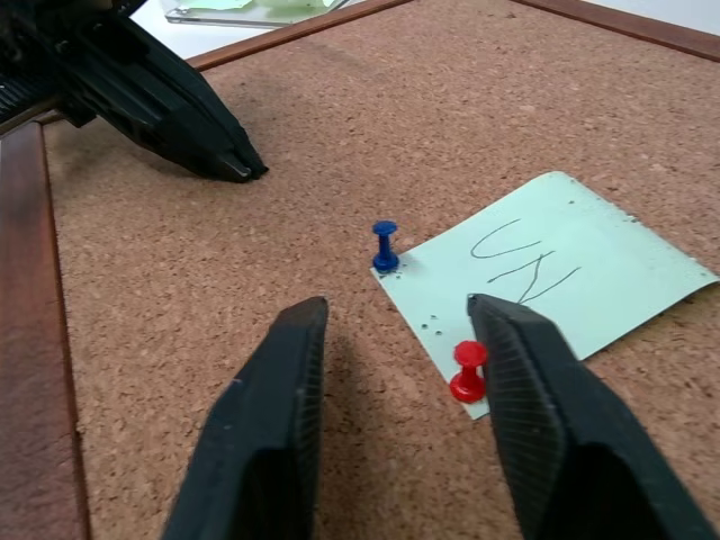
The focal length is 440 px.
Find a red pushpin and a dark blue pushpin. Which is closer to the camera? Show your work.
Red pushpin: pixel (470, 353), depth ≈ 8.9 cm
Dark blue pushpin: pixel (386, 261), depth ≈ 12.6 cm
Comparison: 8.9 < 12.6
Closer to the camera: red pushpin
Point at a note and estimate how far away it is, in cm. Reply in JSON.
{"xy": [551, 248], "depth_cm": 12.5}
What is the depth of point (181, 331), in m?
0.121
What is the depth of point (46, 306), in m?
0.132
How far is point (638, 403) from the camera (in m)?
0.093
